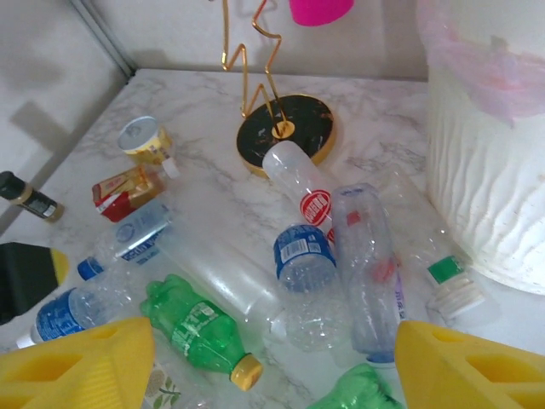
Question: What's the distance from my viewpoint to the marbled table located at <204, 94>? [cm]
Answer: 65.1 cm

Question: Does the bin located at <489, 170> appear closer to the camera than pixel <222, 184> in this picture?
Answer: yes

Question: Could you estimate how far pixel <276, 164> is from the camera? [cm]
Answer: 42.0 cm

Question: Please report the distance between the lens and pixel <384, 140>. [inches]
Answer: 18.5 in

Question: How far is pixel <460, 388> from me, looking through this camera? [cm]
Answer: 6.2 cm

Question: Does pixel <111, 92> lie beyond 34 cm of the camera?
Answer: yes

